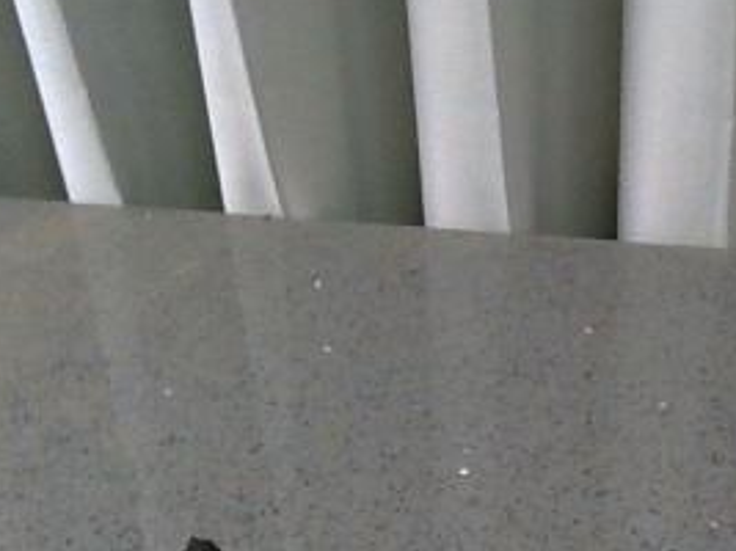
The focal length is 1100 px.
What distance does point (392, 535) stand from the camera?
18.08 inches

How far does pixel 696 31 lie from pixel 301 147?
264mm

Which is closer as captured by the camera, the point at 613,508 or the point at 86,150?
the point at 613,508

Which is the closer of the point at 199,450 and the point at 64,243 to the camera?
the point at 199,450

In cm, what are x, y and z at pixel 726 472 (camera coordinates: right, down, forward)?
(16.0, 8.9, 47.4)

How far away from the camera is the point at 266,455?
20.50 inches

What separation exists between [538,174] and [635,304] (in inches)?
5.19

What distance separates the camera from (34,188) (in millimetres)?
844

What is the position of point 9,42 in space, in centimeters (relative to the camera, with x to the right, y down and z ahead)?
(-22.9, -15.0, 78.1)

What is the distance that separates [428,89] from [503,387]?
21.6 centimetres

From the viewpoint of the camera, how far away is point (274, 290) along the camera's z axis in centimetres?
67.1

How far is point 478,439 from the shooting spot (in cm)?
51.4

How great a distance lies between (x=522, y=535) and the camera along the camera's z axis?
0.450 metres

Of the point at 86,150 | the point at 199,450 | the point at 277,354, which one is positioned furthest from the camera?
the point at 86,150

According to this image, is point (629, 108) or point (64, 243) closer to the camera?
point (629, 108)

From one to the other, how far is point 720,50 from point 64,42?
39.8 centimetres

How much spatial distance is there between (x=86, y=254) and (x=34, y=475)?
0.775ft

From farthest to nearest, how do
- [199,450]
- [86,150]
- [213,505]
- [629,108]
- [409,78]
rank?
[86,150]
[409,78]
[629,108]
[199,450]
[213,505]

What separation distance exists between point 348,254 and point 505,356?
0.162 meters

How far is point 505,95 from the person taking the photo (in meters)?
0.665

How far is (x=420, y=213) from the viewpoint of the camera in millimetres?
773

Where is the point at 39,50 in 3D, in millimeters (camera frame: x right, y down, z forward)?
(-199, -138, 739)

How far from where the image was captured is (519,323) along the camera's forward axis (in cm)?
61.3
